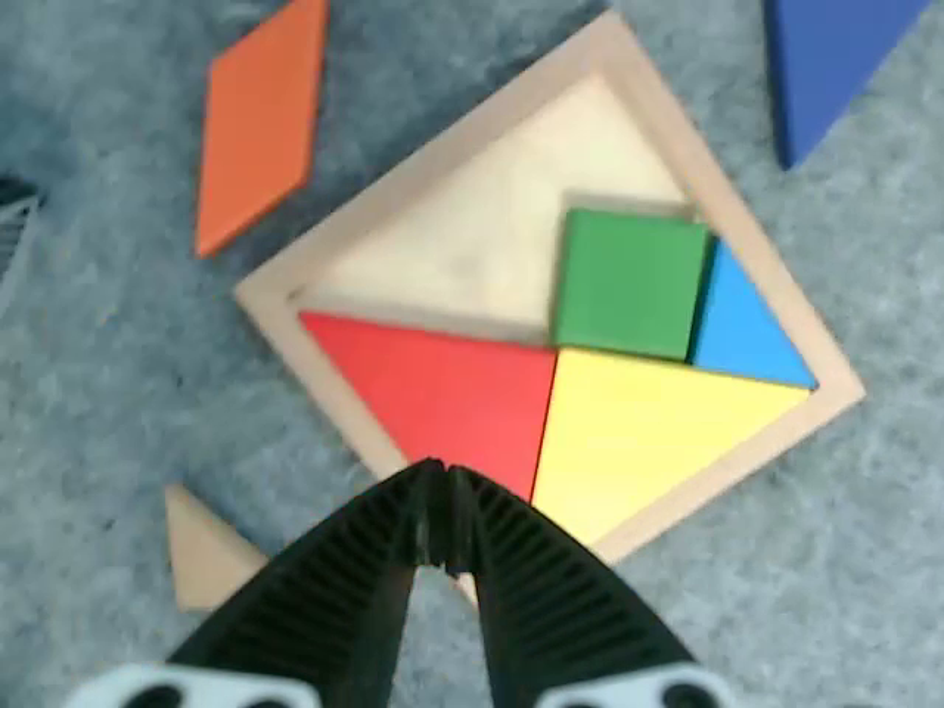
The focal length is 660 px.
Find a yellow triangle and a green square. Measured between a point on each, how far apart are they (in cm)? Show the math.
Yellow triangle: pixel (637, 427), depth: about 17.7 cm
Green square: pixel (630, 269), depth: about 17.3 cm
Difference across the image: about 4.2 cm
Depth difference = 17.7 - 17.3 = 0.4 cm
Total distance = sqrt(difference across the image^2 + depth difference^2) = sqrt(4.2^2 + 0.4^2) = 4.2 cm
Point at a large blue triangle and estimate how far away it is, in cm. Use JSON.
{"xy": [828, 44], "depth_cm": 16.7}
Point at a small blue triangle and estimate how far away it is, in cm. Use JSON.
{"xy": [742, 339], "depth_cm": 17.5}
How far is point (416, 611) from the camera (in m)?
0.191
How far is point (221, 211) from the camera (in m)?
0.170
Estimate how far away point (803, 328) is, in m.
0.176
